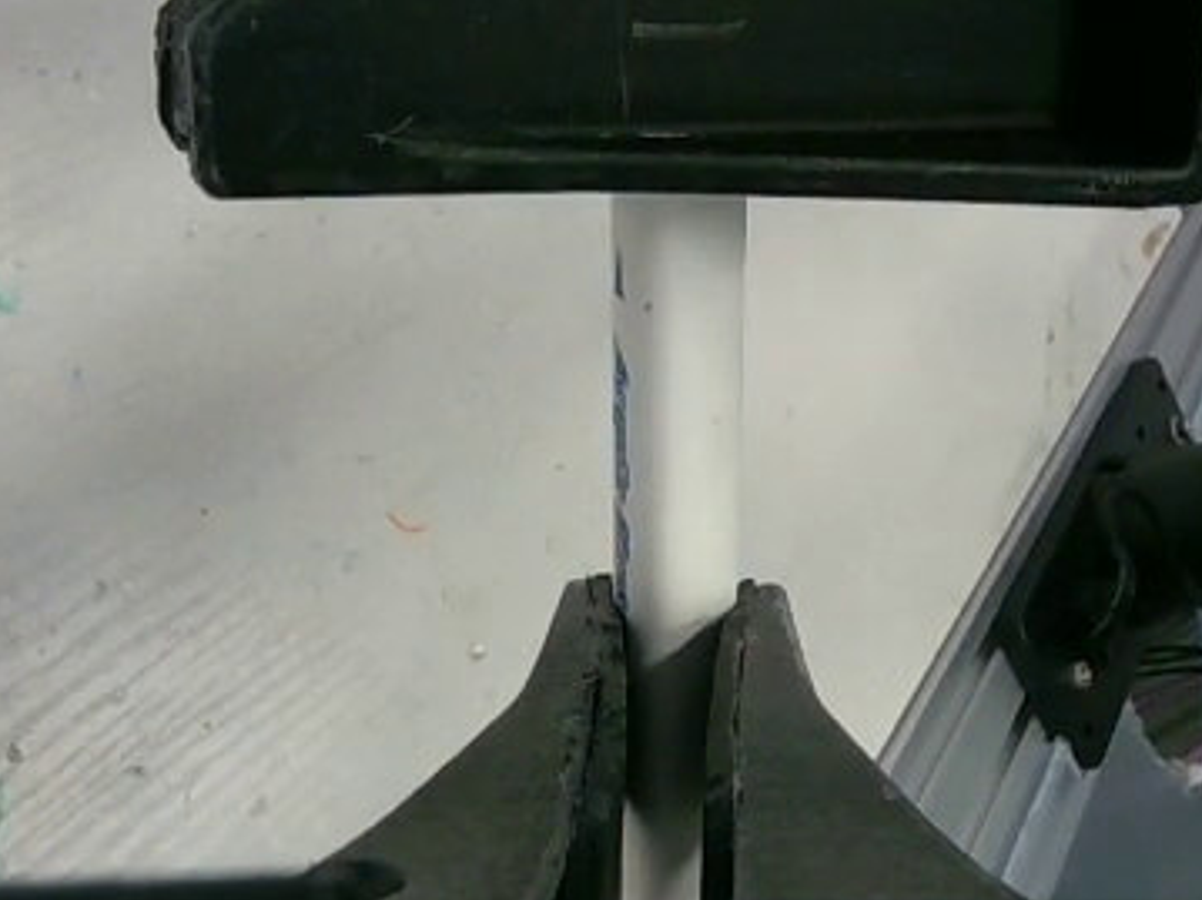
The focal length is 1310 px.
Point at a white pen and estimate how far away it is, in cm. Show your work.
Location: (684, 409)
Opposite edges: (617, 583), (738, 583)
Apparent size = 738 - 617 = 121 px
Real size ≈ 1.1 cm
Depth = focal length × real size / apparent size = 1310 × 1.1 / 121 = 11.9 cm
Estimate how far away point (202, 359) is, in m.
0.25
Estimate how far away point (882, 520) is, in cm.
41.5
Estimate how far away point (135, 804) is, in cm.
22.1
